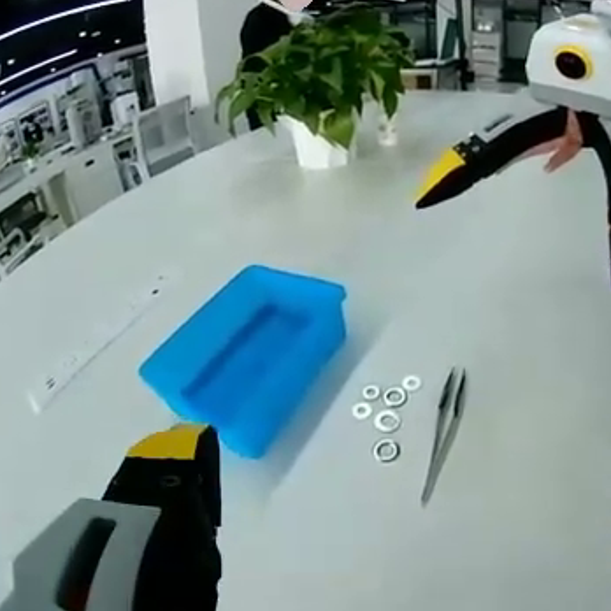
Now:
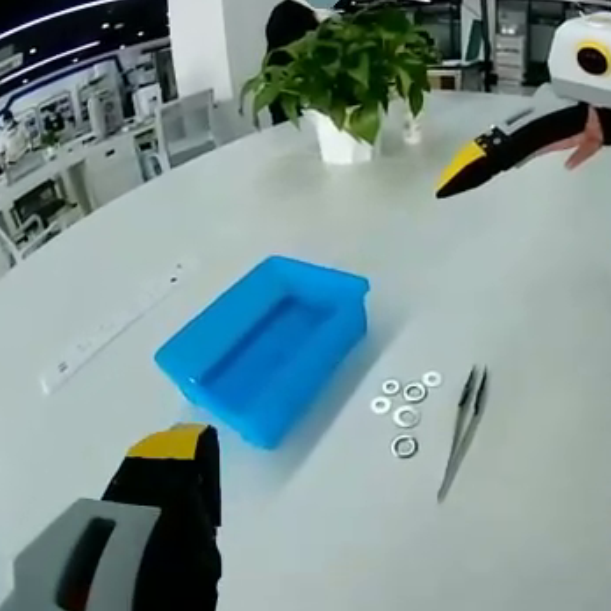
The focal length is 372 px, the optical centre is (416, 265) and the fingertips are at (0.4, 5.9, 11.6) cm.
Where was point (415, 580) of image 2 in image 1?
[405, 582]
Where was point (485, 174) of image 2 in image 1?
[465, 183]
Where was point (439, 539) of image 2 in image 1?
[428, 542]
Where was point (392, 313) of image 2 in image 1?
[370, 318]
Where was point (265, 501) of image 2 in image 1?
[256, 508]
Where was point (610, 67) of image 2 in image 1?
[588, 71]
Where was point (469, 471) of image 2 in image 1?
[452, 474]
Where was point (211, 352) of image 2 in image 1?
[194, 363]
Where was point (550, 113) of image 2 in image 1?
[529, 118]
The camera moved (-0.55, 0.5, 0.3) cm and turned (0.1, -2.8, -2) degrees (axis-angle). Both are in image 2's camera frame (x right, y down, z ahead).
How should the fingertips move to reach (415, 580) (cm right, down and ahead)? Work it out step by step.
In image 1: (405, 582)
Lens distortion: too large to triangulate
Depth ~ 15.7 cm
Right of the camera ~ -0.1 cm
Down from the camera ~ 18.2 cm
Offset = (right, down, depth) - fingertips = (-0.1, 18.2, 15.7) - (0.4, 5.9, 11.6) = (-0.5, 12.3, 4.1) cm
Would the fingertips close on that exact spot? no
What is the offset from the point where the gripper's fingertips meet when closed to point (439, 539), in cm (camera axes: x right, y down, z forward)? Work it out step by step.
In image 1: (428, 542)
Lens distortion: too large to triangulate
Depth ~ 18.0 cm
Right of the camera ~ 1.4 cm
Down from the camera ~ 16.7 cm
Offset = (right, down, depth) - fingertips = (1.4, 16.7, 18.0) - (0.4, 5.9, 11.6) = (1.0, 10.8, 6.4) cm
Would the fingertips close on that exact spot? no
